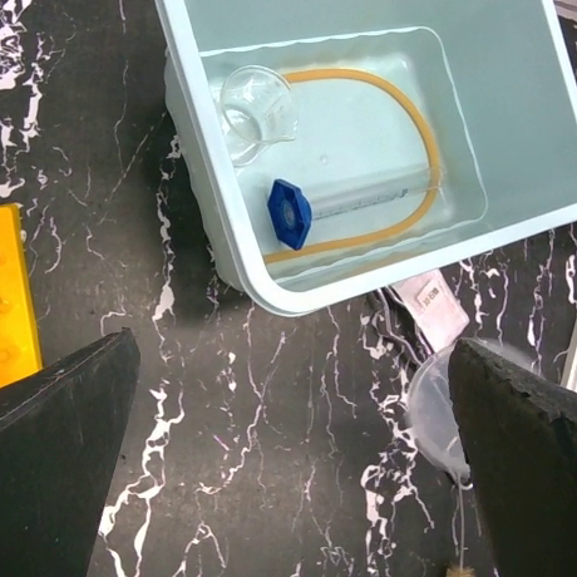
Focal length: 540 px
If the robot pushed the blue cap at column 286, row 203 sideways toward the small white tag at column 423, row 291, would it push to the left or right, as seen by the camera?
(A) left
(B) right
(B)
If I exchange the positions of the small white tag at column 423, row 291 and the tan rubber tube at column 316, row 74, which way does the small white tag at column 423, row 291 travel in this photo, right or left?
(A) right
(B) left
(B)
